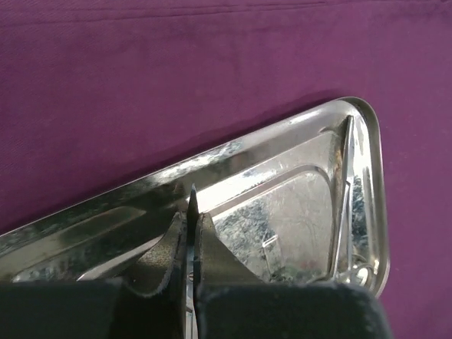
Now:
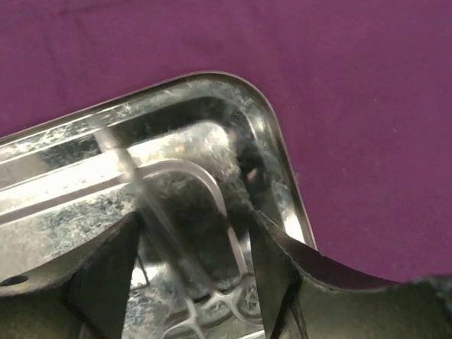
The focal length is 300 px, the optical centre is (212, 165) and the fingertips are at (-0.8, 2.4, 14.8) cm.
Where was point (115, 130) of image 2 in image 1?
[278, 139]
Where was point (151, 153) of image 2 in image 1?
[294, 159]
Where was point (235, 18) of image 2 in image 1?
[359, 50]
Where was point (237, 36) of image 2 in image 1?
[358, 64]
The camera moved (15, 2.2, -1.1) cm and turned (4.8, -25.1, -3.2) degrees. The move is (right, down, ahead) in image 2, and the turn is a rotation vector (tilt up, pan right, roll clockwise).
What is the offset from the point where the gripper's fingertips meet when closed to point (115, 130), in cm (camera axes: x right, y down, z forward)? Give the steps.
Same point in image 1: (278, 139)
Lens distortion: small
Without the rotation = (278, 139) rotated by (-4.8, 25.1, 3.2) degrees = (443, 170)
Parallax in x = 443 - 115 = 328 px
Pixels from centre = 443 - 212 = 231 px
Depth = (focal length * move right - pixels from centre * move ahead) / parallax = (300 * 15 - 231 * (-1.1)) / 328 = (4500 - (-254.1)) / 328 = 4754.1 / 328 = 14.5 cm
Right of the camera = (x - centre x) * depth / focal length = (115 - 212) * 14.5 / 300 = -4.7 cm
Down from the camera = (y - centre y) * depth / focal length = (130 - 165) * 14.5 / 300 = -1.7 cm
Offset = (right, down, depth) - fingertips = (-4.7, -1.7, 14.5) - (-0.8, 2.4, 14.8) = (-3.9, -4.1, -0.3) cm
Between the fingers? no
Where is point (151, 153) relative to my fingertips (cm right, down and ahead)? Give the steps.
Same point in image 1: (294, 159)
Lens distortion: small
Without the rotation = (294, 159) rotated by (-4.8, 25.1, 3.2) degrees = (467, 197)
Parallax in x = 467 - 151 = 316 px
Pixels from centre = 467 - 212 = 255 px
Depth = (focal length * move right - pixels from centre * move ahead) / parallax = (300 * 15 - 255 * (-1.1)) / 316 = (4500 - (-280.5)) / 316 = 4780.5 / 316 = 15.1 cm
Right of the camera = (x - centre x) * depth / focal length = (151 - 212) * 15.1 / 300 = -3.1 cm
Down from the camera = (y - centre y) * depth / focal length = (153 - 165) * 15.1 / 300 = -0.6 cm
Offset = (right, down, depth) - fingertips = (-3.1, -0.6, 15.1) - (-0.8, 2.4, 14.8) = (-2.3, -3.0, 0.3) cm
Between the fingers? no
